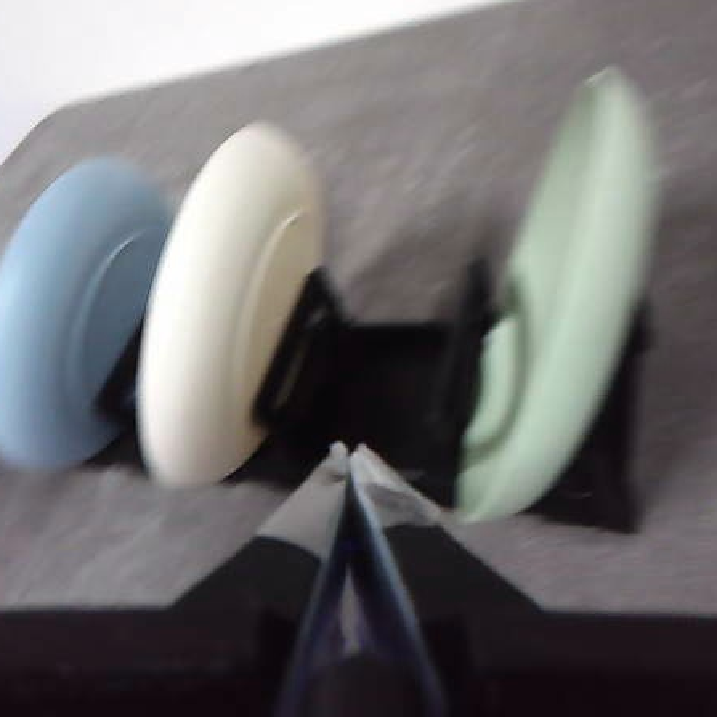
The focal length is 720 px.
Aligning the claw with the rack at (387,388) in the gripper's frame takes 2.3 cm to the right and 12.3 cm down.
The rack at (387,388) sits 31.3 cm from the gripper's fingertips.
